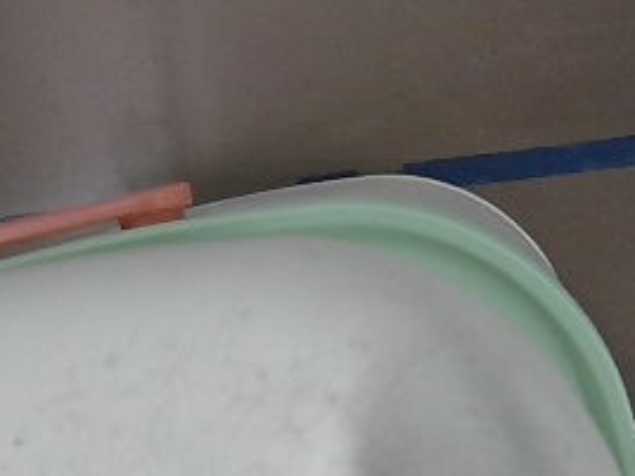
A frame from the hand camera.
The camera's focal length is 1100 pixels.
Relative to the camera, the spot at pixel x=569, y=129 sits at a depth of 36 cm.
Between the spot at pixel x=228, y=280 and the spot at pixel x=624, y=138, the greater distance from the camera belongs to the spot at pixel x=624, y=138.
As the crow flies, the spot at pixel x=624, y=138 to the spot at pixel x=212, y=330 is 22 cm.
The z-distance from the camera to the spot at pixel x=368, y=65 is 37 cm.
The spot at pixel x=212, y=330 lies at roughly 19 cm from the camera.
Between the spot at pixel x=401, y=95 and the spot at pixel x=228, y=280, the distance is 19 cm.
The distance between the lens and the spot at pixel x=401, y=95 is 37 cm.
